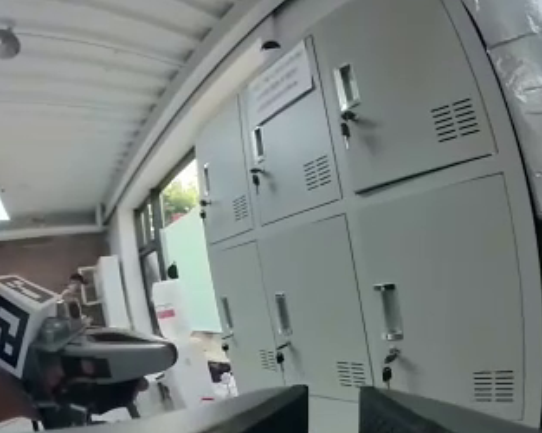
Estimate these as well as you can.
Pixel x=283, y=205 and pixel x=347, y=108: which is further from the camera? pixel x=283, y=205
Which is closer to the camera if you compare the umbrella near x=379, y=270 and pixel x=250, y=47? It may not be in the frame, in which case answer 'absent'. absent
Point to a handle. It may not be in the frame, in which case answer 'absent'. x=388, y=307
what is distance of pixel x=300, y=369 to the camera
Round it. 60 centimeters
